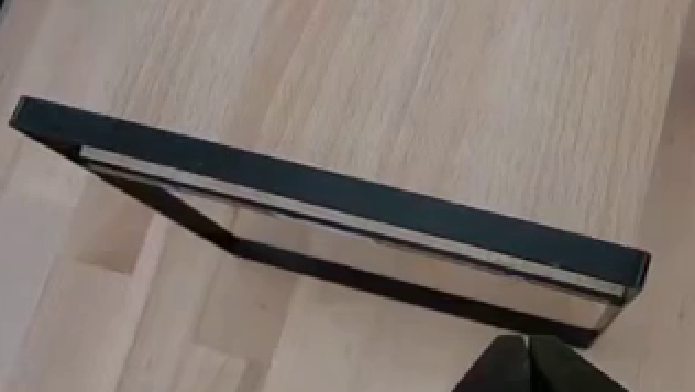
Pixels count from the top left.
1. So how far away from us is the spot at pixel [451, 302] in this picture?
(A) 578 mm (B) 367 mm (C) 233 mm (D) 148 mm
B
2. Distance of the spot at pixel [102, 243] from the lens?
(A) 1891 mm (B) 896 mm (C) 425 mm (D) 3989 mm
C
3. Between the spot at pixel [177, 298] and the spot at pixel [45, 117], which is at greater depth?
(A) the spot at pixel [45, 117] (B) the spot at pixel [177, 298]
B
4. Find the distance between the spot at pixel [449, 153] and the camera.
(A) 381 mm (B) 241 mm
B
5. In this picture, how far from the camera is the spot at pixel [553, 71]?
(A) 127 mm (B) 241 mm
B
